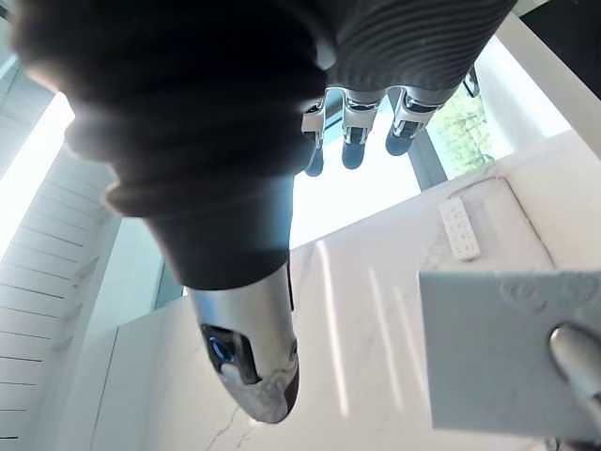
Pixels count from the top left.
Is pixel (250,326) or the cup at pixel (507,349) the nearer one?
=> pixel (250,326)
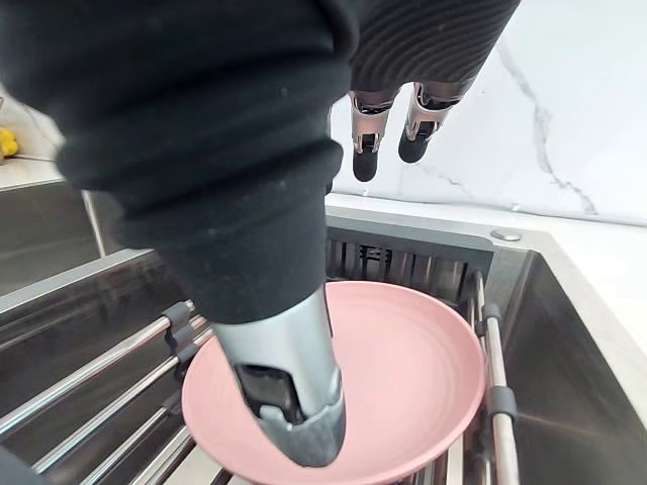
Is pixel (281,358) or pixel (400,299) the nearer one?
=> pixel (281,358)
